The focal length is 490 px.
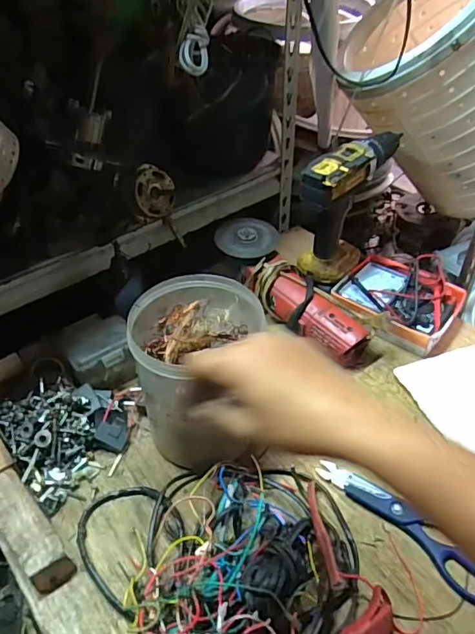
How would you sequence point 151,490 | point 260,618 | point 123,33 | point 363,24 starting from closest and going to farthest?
point 260,618, point 151,490, point 363,24, point 123,33

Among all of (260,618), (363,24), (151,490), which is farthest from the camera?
(363,24)

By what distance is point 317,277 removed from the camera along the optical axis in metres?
0.747

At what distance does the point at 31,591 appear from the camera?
18.22 inches

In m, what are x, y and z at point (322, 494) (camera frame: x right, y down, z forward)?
(0.092, 0.194, 0.538)

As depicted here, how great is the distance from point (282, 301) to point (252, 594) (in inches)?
15.68

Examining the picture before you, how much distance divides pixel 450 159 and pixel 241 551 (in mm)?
653

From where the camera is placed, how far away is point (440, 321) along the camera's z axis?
0.686 m

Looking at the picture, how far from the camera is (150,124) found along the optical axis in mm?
852

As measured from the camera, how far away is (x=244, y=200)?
89.8cm

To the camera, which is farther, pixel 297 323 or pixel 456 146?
pixel 456 146

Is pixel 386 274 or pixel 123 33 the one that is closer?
pixel 386 274

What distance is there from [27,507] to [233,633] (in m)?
0.235

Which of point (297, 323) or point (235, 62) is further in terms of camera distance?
point (235, 62)

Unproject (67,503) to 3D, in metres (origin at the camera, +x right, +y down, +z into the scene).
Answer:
(-0.184, 0.202, 0.534)

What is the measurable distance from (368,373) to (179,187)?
0.476m

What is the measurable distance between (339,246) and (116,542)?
0.515 m

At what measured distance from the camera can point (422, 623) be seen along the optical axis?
446mm

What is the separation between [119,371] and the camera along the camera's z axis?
656mm

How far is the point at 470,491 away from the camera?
26.4 centimetres

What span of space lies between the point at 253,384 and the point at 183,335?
0.675ft

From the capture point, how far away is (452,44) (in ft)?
2.104

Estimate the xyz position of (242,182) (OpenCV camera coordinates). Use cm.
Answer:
(1.0, -23.9, 87.7)
